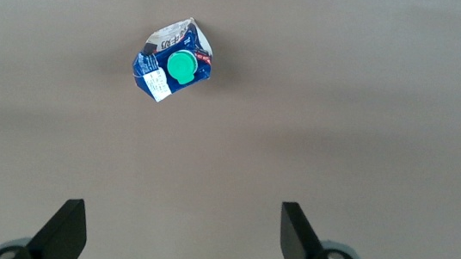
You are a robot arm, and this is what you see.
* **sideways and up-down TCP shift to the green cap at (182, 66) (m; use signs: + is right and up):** (-0.016, 0.060)
